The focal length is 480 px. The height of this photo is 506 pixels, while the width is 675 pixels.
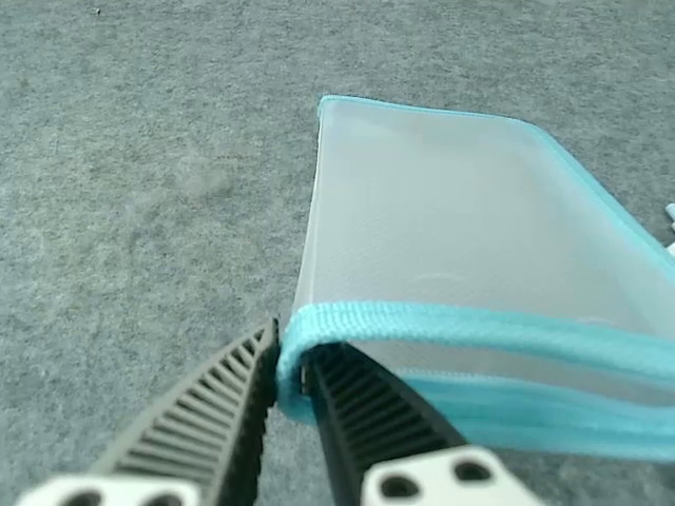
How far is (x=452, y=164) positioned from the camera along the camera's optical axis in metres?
0.217

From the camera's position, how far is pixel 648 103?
0.840ft

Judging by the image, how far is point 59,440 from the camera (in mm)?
185

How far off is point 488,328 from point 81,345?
173mm

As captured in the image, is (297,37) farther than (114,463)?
Yes

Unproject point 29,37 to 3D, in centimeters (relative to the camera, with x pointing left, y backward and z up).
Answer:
(21.0, -32.5, 14.9)

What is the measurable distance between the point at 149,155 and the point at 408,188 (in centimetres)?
14.5

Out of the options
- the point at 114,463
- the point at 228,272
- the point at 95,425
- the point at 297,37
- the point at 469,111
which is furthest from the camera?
the point at 297,37

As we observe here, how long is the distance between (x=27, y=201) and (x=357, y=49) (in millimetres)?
207

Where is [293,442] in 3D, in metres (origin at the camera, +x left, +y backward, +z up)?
(0.016, -0.180, -0.070)

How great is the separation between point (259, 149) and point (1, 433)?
0.172 metres

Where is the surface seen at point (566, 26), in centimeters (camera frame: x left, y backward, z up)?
(-14.4, -29.6, 14.2)

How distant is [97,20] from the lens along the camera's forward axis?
1.080 ft

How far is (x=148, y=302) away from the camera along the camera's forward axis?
0.698ft

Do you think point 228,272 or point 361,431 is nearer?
point 361,431

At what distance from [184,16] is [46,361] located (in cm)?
24.3

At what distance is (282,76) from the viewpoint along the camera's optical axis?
0.944ft

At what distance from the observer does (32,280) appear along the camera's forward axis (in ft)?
0.728

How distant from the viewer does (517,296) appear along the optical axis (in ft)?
0.586

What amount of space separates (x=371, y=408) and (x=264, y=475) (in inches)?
3.98

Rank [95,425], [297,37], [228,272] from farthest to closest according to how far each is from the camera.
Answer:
[297,37] → [228,272] → [95,425]

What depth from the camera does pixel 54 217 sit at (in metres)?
0.240

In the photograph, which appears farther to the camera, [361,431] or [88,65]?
[88,65]
